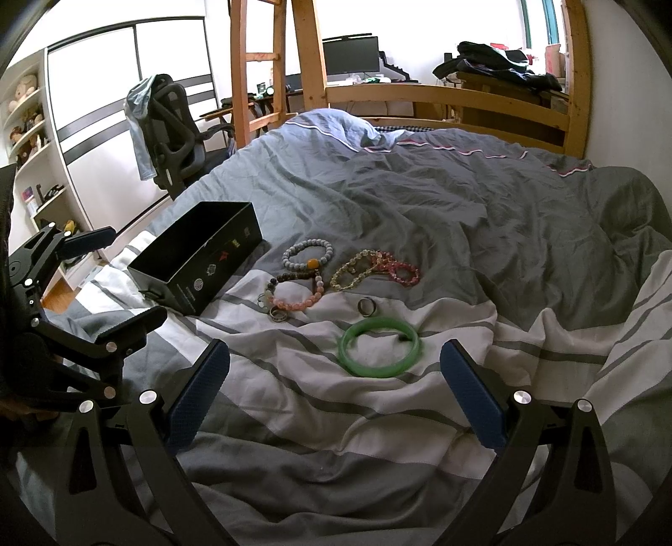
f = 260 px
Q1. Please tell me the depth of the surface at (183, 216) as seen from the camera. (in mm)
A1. 357 millimetres

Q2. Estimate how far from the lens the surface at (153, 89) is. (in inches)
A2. 35.4 inches

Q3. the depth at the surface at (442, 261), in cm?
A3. 29.2 centimetres

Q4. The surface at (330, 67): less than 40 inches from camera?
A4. no

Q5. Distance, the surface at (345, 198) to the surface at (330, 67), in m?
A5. 1.886 metres

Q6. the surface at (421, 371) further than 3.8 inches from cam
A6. yes

